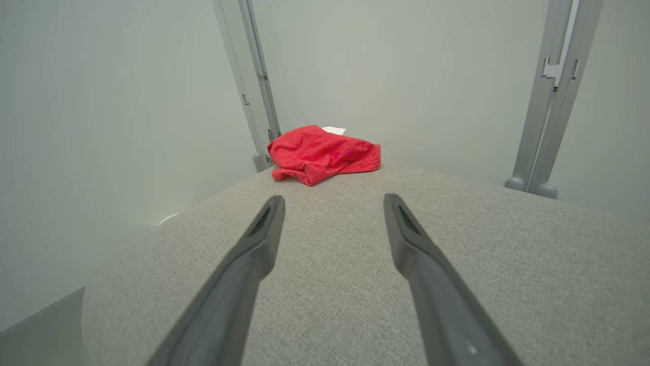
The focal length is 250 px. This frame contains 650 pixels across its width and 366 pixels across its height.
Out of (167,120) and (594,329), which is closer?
(594,329)

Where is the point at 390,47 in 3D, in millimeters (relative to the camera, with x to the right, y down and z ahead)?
(186, -372, 682)

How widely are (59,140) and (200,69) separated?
15.99 inches

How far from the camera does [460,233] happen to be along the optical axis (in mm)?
277

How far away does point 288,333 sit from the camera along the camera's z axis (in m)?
0.214

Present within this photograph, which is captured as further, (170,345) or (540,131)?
(540,131)

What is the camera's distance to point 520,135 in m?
0.557

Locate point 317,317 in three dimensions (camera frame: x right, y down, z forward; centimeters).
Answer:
(-0.5, 11.9, 22.1)

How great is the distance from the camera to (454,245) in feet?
0.859

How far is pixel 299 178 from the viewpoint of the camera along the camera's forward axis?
1.448 feet

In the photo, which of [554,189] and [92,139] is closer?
[554,189]

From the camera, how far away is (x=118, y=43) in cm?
61.8

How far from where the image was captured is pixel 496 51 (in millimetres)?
523

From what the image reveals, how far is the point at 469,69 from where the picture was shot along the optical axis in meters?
0.575

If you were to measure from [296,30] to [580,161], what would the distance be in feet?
2.959

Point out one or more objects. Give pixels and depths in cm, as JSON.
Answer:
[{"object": "garment", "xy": [325, 154], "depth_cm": 47.6}]

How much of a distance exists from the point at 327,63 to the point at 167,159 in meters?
0.609

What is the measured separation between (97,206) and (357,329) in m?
0.811
